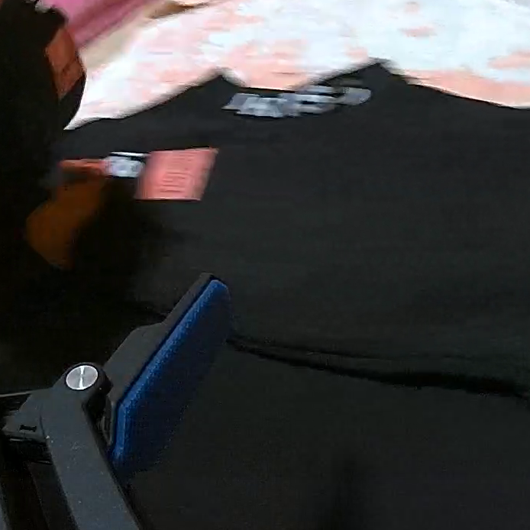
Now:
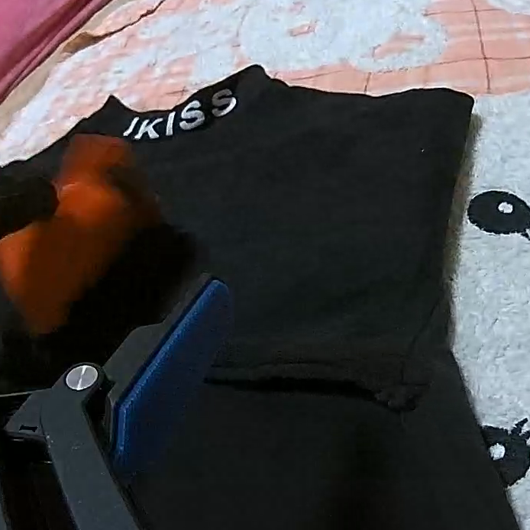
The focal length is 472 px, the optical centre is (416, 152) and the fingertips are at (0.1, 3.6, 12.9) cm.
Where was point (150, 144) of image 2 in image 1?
[265, 122]
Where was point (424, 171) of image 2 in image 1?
out of view
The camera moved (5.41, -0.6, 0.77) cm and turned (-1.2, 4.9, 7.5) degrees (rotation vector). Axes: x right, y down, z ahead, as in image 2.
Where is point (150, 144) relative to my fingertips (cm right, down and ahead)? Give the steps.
Match in image 1: (265, 122)
Lens distortion: too large to triangulate
Depth by eye: about 28.7 cm
Right of the camera: about -18.3 cm
Down from the camera: about -0.5 cm
From the fingertips = (right, down, depth) - fingertips = (-18.3, -0.5, 28.7) - (0.1, 3.6, 12.9) = (-18.4, -4.1, 15.8) cm
Between the fingers? no
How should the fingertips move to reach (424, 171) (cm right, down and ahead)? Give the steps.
Match in image 1: out of view, so can't triangulate
Depth by eye: about 22.3 cm
Right of the camera = (x - centre x) * depth / focal length = (424 - 416) * 22.3 / 472 = 0.4 cm
Down from the camera = (y - centre y) * depth / focal length = (171 - 152) * 22.3 / 472 = 0.9 cm
From the fingertips = (right, down, depth) - fingertips = (0.4, 0.9, 22.3) - (0.1, 3.6, 12.9) = (0.3, -2.7, 9.4) cm
Between the fingers? no
